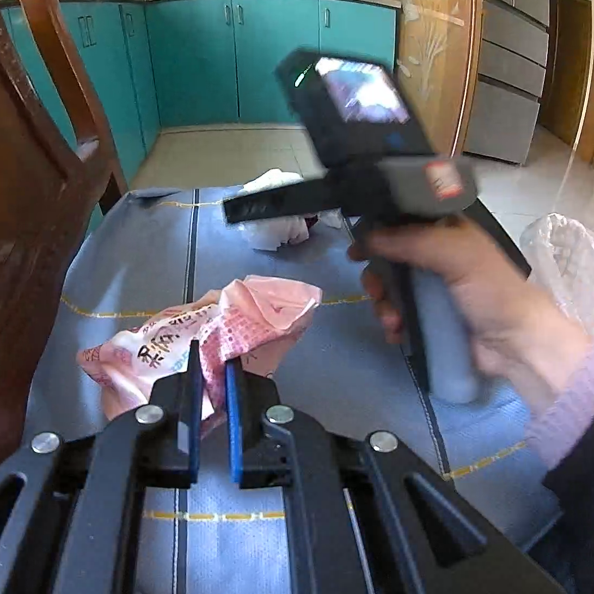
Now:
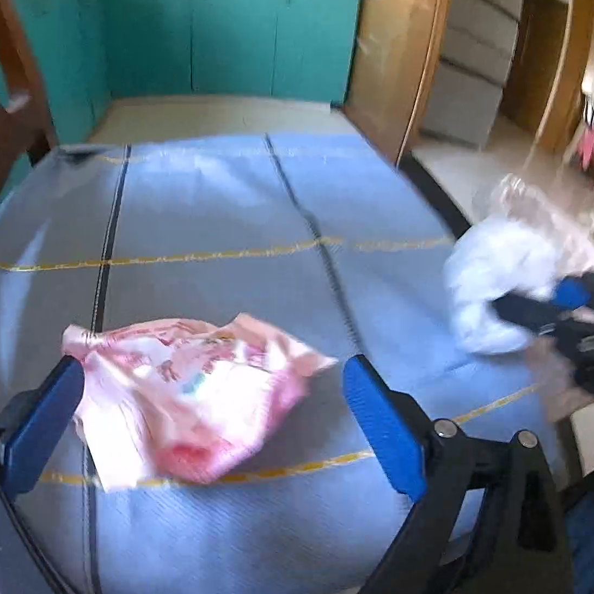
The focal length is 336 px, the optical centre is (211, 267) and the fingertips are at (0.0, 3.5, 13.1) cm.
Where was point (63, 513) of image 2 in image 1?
[155, 544]
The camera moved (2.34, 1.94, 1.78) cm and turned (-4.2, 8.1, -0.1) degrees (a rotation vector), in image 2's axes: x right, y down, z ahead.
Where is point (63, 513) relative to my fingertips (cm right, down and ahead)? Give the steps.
In image 1: (155, 544)
Lens distortion: too large to triangulate
Depth: about 12.4 cm
Right of the camera: about -7.5 cm
Down from the camera: about 12.5 cm
From the fingertips = (right, down, depth) - fingertips = (-7.5, 12.5, 12.4) - (0.0, 3.5, 13.1) = (-7.5, 9.0, -0.7) cm
Between the fingers? no
